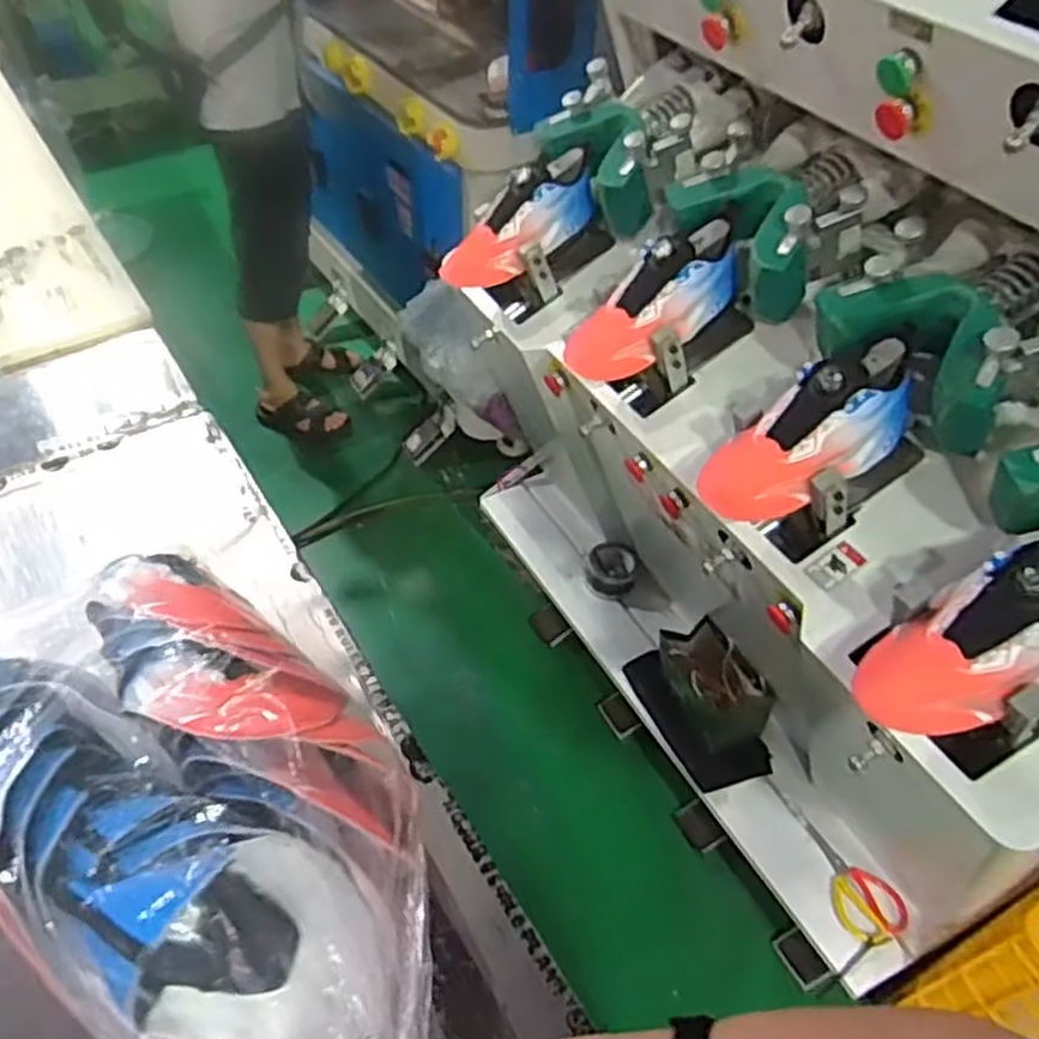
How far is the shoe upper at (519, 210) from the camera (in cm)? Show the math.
Edge pixels: (442, 280), (588, 169)
Actual span ≈ 26.6 cm
Apparent span = √((588 − 442)² + (280 − 169)²) = 183 px
Focal length ≈ 850 px
Depth = focal length × actual span ÷ apparent span = 850 × 26.6 ÷ 183 = 123.6 cm
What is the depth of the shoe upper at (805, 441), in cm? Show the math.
Edge pixels: (698, 496), (913, 374)
Actual span ≈ 27.2 cm
Apparent span = √((913 − 698)² + (496 − 374)²) = 247 px
Depth = focal length × actual span ÷ apparent span = 850 × 27.2 ÷ 247 = 93.6 cm
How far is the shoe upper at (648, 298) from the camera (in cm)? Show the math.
Edge pixels: (567, 369), (731, 226)
Actual span ≈ 27.8 cm
Apparent span = √((731 − 567)² + (369 − 226)²) = 218 px
Depth = focal length × actual span ÷ apparent span = 850 × 27.8 ÷ 218 = 108.4 cm
